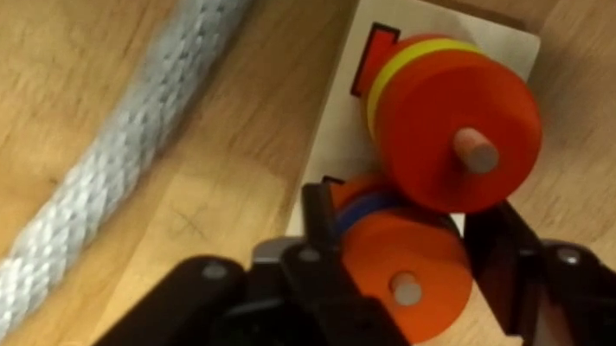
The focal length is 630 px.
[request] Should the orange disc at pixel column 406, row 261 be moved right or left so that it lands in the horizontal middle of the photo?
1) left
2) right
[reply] 1
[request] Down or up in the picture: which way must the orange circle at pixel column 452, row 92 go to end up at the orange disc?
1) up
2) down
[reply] 2
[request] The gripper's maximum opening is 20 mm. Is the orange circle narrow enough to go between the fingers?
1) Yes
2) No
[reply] 2
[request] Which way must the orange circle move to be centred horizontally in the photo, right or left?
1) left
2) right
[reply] 1
